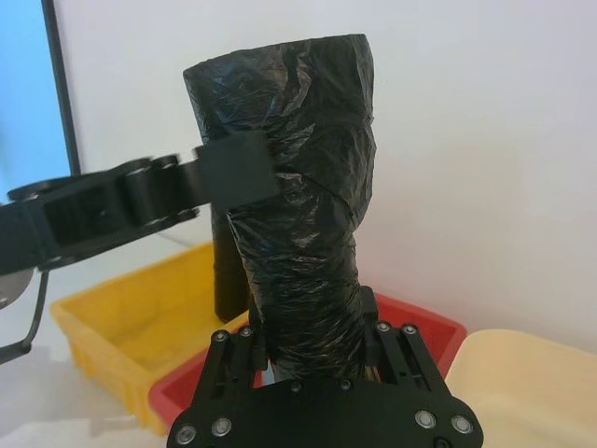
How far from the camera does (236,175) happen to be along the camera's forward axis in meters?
0.110

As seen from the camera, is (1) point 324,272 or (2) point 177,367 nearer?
(1) point 324,272

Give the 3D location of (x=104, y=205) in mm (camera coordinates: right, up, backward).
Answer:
(-54, 5, -100)

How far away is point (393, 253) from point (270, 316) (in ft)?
1.070

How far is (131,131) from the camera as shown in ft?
2.266

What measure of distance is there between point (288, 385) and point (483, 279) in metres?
0.343

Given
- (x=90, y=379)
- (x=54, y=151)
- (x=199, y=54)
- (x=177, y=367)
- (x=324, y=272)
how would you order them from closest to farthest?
(x=324, y=272), (x=177, y=367), (x=90, y=379), (x=199, y=54), (x=54, y=151)

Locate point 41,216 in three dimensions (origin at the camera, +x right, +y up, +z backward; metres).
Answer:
(-0.071, 0.002, -0.100)

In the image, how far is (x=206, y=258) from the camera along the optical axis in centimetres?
51.2

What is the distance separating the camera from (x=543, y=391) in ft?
1.083

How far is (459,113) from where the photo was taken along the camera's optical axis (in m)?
0.363

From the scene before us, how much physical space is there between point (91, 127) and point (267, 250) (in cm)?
79.7

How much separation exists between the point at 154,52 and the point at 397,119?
0.430 m

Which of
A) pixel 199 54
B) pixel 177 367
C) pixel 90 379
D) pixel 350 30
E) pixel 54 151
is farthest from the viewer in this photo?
pixel 54 151

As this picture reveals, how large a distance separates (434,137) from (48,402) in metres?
0.453

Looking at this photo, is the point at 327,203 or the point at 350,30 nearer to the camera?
the point at 327,203

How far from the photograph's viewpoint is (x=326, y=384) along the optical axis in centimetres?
11.5

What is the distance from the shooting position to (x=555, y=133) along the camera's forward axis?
32.2 cm

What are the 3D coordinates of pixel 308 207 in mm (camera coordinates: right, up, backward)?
(3, 6, -124)

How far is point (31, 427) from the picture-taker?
12.24 inches

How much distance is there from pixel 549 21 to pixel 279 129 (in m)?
0.318

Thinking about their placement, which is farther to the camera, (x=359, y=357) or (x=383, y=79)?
(x=383, y=79)

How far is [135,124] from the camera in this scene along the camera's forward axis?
0.676 m
